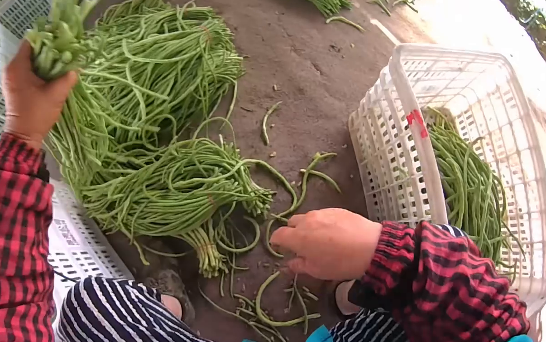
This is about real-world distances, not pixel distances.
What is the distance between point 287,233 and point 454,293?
0.618 ft

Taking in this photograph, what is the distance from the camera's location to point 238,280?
2.109 feet

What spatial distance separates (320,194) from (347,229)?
44.4 cm

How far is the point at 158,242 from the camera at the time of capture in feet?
2.08

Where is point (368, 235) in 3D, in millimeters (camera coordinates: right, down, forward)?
(91, 59, 246)

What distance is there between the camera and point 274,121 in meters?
0.75

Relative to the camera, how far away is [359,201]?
70.1cm

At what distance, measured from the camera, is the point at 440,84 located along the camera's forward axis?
592 millimetres

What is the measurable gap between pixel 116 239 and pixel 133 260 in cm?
7.0

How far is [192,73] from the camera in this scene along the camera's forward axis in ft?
1.99

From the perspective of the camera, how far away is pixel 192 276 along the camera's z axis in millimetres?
639

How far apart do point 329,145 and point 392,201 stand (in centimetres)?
24.6

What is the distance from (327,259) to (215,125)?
54.9cm

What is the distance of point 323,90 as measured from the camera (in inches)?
30.46

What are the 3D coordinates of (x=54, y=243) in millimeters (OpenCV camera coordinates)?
(-431, 146, 416)

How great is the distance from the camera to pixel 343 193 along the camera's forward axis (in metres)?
0.70

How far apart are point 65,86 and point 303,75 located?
0.67m

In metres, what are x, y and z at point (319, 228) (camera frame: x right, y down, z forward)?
(0.047, 0.056, 0.268)
